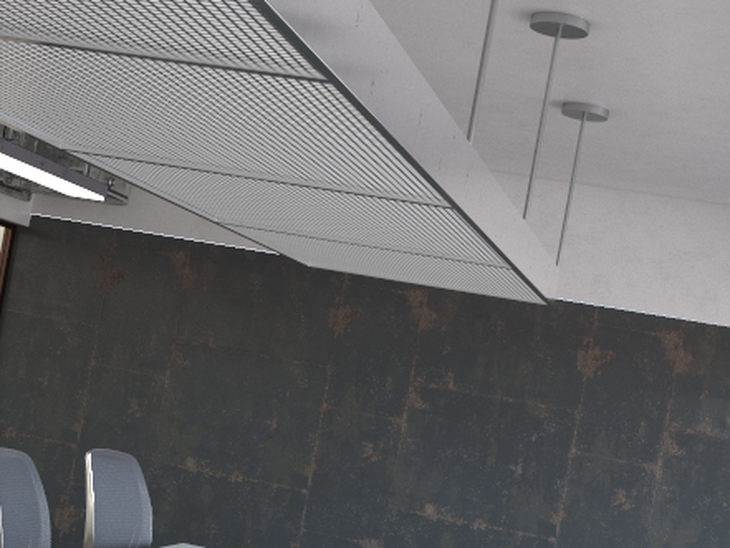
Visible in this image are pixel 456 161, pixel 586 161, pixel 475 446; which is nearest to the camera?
pixel 456 161

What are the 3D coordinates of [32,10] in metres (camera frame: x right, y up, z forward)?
(-0.65, 0.51, 2.92)

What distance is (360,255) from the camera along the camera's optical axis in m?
7.03

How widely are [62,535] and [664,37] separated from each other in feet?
21.3

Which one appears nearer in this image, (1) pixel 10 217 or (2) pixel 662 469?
(2) pixel 662 469

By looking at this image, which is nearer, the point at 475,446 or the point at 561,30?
the point at 561,30

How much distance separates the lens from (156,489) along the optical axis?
10682 mm

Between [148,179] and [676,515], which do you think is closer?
[148,179]

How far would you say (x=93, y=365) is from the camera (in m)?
10.9

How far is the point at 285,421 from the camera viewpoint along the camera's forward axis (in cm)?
1053

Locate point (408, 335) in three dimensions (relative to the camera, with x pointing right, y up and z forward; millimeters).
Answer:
(306, -437, 10416)

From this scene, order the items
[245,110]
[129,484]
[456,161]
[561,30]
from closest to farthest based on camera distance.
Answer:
1. [245,110]
2. [456,161]
3. [561,30]
4. [129,484]

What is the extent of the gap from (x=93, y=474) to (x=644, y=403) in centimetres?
437

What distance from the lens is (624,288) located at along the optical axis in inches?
399

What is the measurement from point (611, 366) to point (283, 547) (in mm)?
2660

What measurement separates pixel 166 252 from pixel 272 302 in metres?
0.90

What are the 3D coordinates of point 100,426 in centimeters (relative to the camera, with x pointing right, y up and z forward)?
(-196, -113, 1083)

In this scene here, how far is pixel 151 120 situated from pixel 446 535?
6672 mm

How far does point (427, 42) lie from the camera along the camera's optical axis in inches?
276

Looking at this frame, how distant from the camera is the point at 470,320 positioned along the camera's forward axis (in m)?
10.3

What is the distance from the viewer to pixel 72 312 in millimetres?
10976

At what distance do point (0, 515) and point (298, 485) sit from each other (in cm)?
458

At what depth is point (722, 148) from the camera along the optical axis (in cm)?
818
